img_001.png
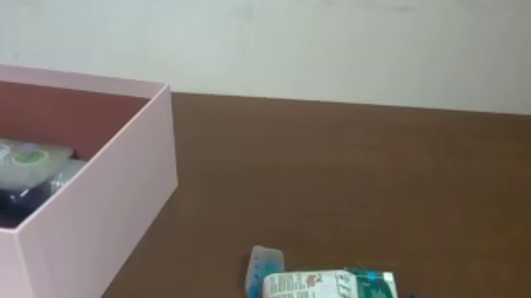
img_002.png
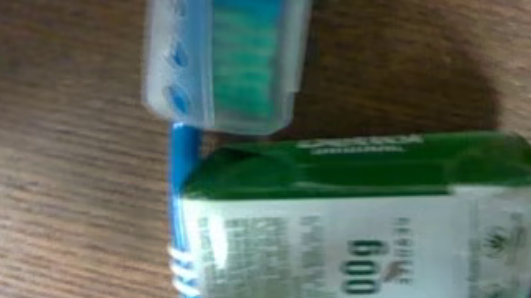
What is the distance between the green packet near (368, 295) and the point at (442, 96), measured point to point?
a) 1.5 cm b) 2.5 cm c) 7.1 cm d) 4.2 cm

d

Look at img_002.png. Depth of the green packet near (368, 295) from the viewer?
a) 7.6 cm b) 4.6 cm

a

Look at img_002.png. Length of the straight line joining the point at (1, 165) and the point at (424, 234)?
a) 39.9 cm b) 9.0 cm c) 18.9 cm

b

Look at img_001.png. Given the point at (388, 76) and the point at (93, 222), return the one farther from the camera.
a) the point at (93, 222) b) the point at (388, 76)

b

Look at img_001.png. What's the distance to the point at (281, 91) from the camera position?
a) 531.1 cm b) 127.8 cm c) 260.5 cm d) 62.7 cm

d

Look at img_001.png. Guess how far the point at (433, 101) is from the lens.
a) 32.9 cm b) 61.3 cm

b

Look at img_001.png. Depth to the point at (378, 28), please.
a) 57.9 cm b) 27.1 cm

a

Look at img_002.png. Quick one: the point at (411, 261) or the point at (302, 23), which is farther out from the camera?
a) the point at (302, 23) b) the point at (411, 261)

a

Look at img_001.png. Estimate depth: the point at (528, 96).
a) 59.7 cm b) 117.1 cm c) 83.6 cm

a

